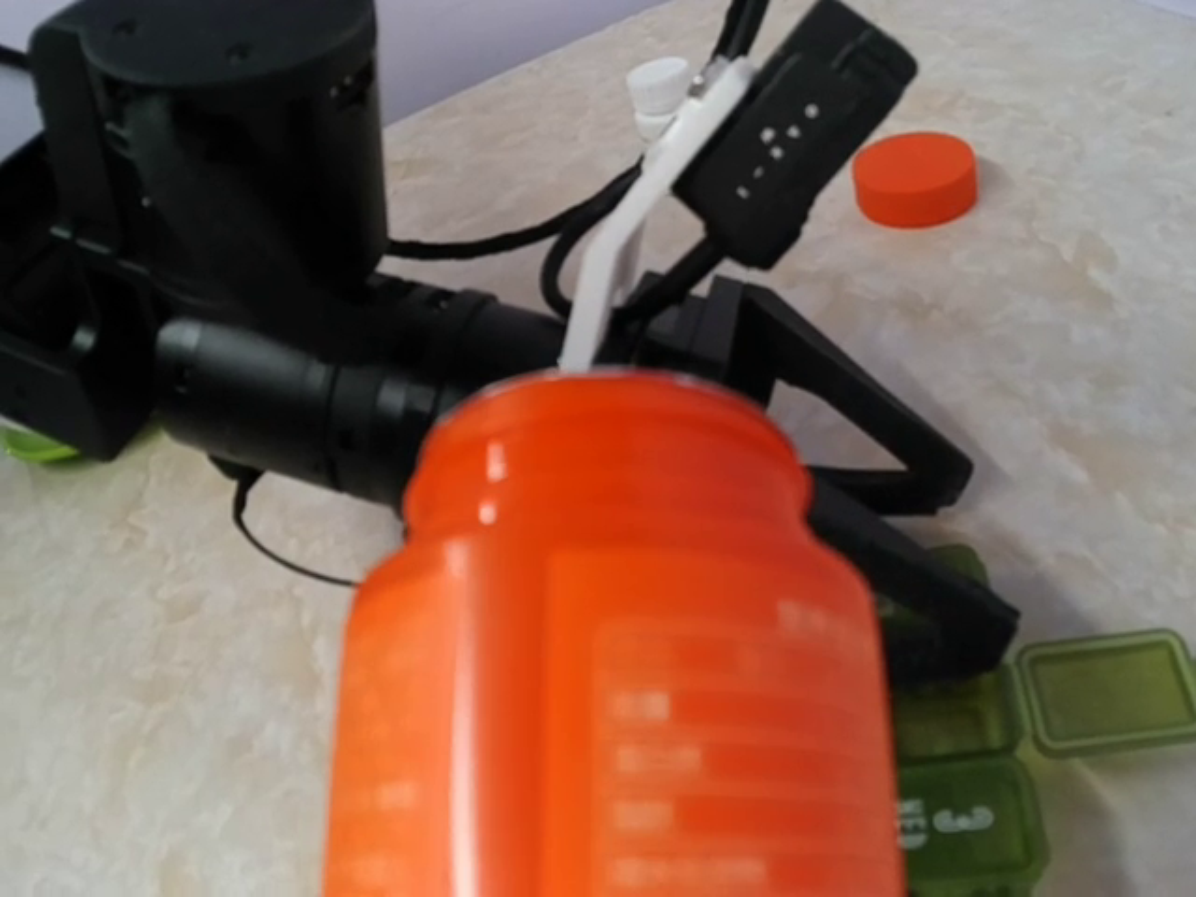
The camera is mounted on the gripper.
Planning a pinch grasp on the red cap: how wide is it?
5.0 cm.

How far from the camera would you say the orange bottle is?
6.8 cm.

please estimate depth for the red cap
36.6 cm.

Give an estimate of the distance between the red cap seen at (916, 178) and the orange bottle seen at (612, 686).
34.9 cm.

